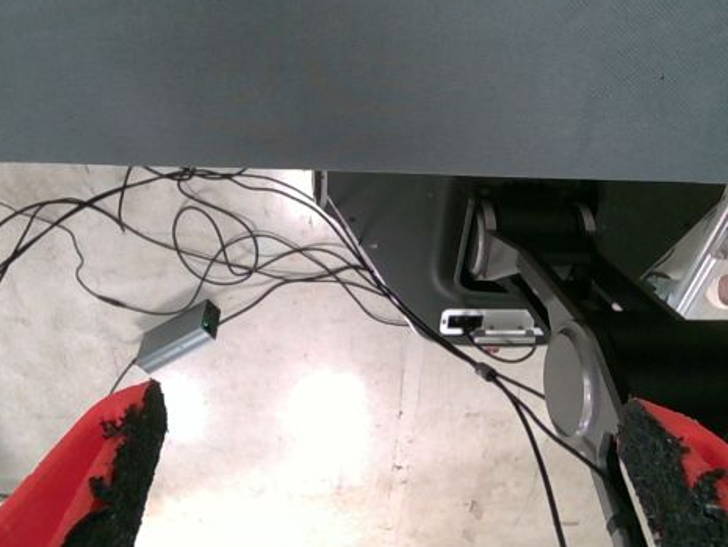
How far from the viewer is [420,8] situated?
0.649ft

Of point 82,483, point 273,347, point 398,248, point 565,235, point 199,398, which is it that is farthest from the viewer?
point 199,398

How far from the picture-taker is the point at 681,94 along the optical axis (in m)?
0.224

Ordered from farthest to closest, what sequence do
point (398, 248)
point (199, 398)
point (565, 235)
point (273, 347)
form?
point (199, 398), point (273, 347), point (398, 248), point (565, 235)

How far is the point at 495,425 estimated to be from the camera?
1.789 meters

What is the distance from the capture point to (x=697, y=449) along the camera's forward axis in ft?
0.276

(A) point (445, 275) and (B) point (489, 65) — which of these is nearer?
(B) point (489, 65)

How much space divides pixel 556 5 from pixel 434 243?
0.760 m

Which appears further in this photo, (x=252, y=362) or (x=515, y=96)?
(x=252, y=362)

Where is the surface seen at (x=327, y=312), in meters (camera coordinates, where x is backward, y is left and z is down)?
(-1.482, 0.089, 0.095)

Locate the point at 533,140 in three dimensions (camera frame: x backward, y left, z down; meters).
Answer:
(-0.230, -0.063, -0.050)

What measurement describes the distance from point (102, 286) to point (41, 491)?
1.434 meters

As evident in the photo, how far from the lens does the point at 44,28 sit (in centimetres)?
19.1

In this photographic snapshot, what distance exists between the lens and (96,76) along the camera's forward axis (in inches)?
7.92

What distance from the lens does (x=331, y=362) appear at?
1589 mm

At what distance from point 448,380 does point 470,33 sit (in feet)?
4.953

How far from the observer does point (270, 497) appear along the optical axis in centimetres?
196.1

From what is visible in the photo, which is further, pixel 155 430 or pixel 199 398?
pixel 199 398

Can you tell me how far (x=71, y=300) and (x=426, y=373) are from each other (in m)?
0.911

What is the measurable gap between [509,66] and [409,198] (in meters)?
0.702

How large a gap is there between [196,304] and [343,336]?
14.53 inches

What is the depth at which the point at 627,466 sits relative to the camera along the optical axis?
9.9 cm

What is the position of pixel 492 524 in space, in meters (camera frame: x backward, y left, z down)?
(-2.128, -0.443, 0.868)
